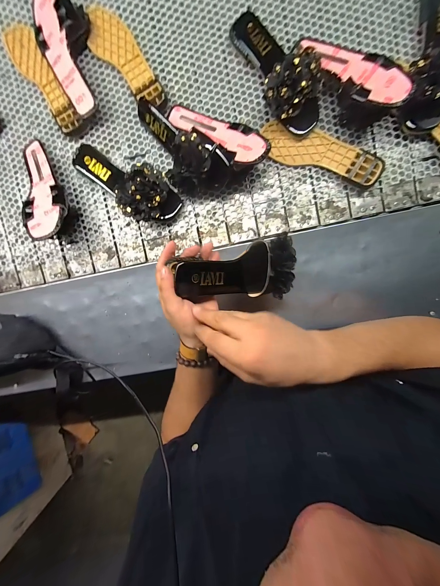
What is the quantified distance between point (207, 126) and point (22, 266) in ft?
1.790

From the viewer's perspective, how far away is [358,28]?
41.8 centimetres

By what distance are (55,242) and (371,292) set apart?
0.729 m

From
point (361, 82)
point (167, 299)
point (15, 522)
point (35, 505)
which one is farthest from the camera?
point (35, 505)

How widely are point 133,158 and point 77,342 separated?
0.445 meters

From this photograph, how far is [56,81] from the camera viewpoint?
0.446m

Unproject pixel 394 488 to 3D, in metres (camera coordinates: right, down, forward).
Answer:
(0.147, 0.164, 0.176)

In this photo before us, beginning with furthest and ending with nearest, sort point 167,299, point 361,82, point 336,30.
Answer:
point 336,30 > point 361,82 > point 167,299

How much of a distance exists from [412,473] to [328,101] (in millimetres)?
612

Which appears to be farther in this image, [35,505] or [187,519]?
[35,505]

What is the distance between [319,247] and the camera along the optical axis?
17.16 inches

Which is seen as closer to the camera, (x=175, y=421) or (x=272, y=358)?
(x=272, y=358)

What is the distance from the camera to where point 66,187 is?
0.484 meters

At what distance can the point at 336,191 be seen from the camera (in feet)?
1.480

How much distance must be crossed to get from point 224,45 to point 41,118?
1.421 ft

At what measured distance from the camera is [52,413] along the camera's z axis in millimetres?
1305

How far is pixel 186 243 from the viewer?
0.484 m

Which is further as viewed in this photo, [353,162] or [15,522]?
[15,522]

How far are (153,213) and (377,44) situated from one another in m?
0.561

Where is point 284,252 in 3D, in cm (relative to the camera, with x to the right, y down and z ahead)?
(10.7, -6.6, 34.6)

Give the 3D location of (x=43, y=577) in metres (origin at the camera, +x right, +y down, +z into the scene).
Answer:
(-1.079, 1.736, 1.282)

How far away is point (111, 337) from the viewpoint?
0.488 m

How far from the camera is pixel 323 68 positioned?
39.4 centimetres
